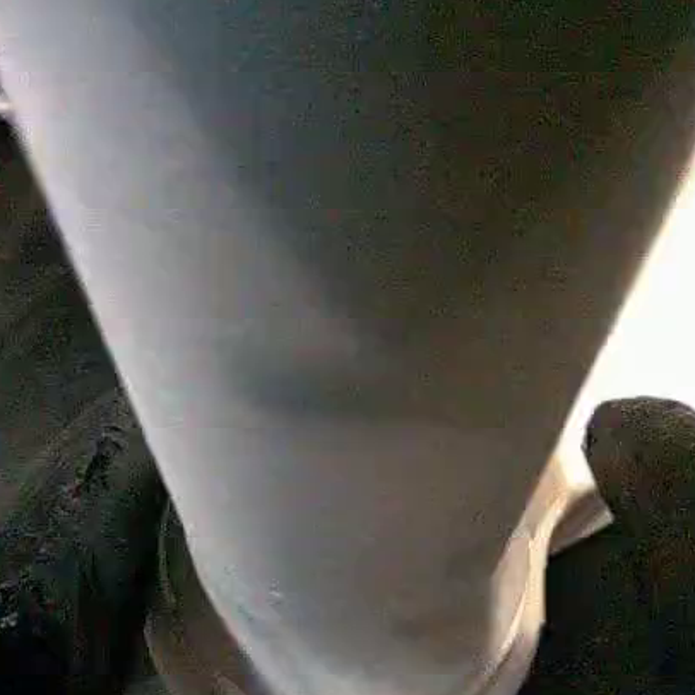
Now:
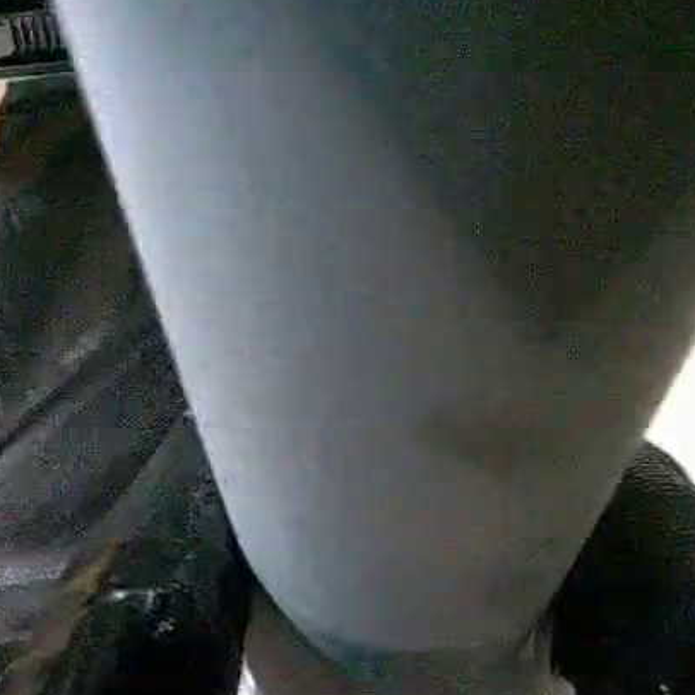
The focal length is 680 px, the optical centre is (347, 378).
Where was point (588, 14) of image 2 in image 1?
on the gripper
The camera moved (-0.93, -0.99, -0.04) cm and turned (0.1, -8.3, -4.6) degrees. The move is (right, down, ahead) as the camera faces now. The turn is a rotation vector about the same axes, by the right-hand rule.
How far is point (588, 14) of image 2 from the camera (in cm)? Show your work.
In image 1: it moves with the camera, so can't triangulate
Estimated depth ≈ 3.2 cm
